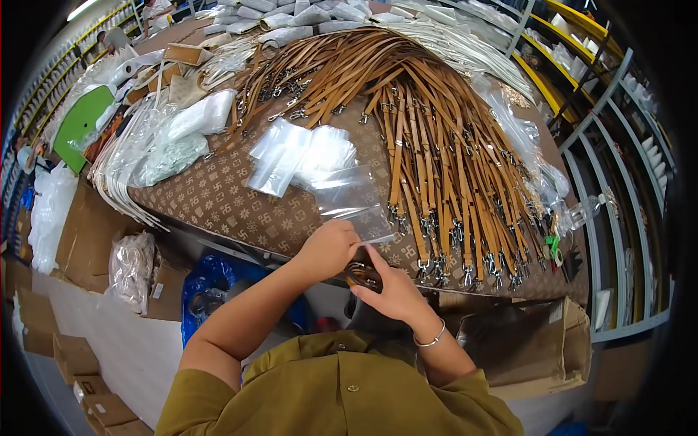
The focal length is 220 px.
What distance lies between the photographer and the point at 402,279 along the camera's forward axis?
0.32m

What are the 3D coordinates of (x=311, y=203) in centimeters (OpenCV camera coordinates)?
(-5.7, -3.8, 43.5)

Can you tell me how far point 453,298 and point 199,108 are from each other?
43.65 inches

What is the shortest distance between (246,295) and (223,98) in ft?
1.79

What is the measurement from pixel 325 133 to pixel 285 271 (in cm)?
32.4

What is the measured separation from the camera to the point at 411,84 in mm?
559

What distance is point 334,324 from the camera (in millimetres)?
914

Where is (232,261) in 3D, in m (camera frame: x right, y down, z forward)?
(-0.514, 0.185, 0.972)

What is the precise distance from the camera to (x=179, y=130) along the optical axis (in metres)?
0.43

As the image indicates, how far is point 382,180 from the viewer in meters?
0.47

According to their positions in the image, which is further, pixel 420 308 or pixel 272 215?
pixel 272 215

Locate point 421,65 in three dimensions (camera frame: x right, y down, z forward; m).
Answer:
(0.236, -0.461, 0.507)

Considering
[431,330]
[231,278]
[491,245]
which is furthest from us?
[231,278]

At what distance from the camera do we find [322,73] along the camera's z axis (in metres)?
0.56

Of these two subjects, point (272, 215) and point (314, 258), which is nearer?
point (314, 258)

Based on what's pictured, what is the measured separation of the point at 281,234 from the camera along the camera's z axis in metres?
0.41

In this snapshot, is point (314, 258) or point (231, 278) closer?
point (314, 258)

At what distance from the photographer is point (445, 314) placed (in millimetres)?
854

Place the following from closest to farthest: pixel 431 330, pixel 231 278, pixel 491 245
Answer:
pixel 431 330 < pixel 491 245 < pixel 231 278

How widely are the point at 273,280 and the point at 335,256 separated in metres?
0.10

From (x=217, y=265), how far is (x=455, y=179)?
1028mm

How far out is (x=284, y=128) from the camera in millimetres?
485

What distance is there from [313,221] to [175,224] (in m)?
0.94
